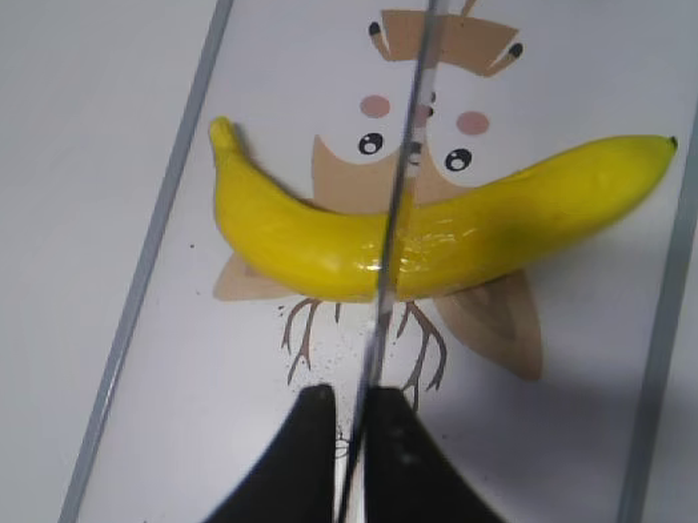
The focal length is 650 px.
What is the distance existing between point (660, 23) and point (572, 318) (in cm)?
12.5

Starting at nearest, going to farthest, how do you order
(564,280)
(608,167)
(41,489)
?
(608,167) < (564,280) < (41,489)

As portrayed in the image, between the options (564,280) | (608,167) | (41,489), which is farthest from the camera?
(41,489)

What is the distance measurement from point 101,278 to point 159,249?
0.032 meters

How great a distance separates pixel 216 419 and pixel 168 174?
11.0cm

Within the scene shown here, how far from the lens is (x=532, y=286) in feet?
0.843

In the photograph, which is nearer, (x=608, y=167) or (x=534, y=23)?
(x=608, y=167)

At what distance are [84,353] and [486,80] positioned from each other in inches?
8.31

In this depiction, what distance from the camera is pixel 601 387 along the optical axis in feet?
0.814

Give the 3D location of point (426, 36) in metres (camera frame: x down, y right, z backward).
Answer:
(-0.096, 0.033, -0.281)

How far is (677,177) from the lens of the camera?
0.256 m

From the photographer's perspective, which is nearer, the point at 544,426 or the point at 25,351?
the point at 544,426

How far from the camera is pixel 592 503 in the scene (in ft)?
0.796

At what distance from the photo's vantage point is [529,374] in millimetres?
252

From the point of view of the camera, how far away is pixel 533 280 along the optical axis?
25.7 centimetres

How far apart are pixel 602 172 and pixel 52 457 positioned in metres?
0.254

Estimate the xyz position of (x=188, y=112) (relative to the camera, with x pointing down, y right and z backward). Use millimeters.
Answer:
(-68, -73, -297)

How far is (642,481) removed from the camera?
0.242m

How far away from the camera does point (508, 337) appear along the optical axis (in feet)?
0.839

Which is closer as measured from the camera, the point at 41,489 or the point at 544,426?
the point at 544,426

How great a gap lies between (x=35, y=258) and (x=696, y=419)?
0.286 m

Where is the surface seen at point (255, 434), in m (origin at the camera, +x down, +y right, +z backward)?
(0.071, -0.038, -0.267)

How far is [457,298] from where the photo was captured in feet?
0.855
